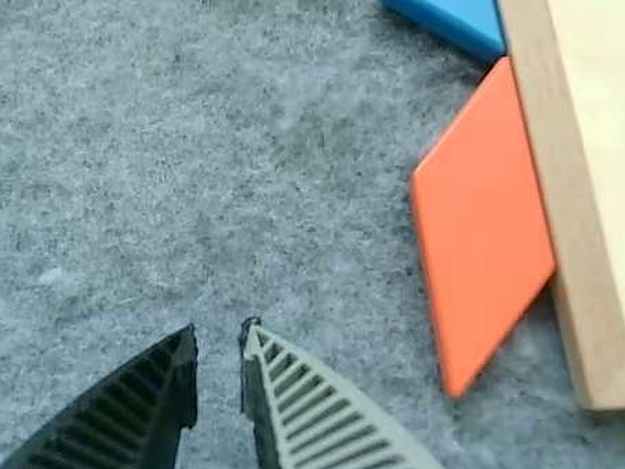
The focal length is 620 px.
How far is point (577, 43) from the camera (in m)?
0.141
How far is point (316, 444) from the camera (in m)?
0.097
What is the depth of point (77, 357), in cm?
15.2
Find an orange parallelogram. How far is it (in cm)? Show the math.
Location: (480, 220)
Opposite edges: (418, 238), (544, 215)
Size in pixels = √((544 - 418)² + (238 - 215)²) = 128 px
Actual size ≈ 2.6 cm
Distance = focal length × actual size / size in pixels = 620 × 2.6 / 128 = 12.6 cm
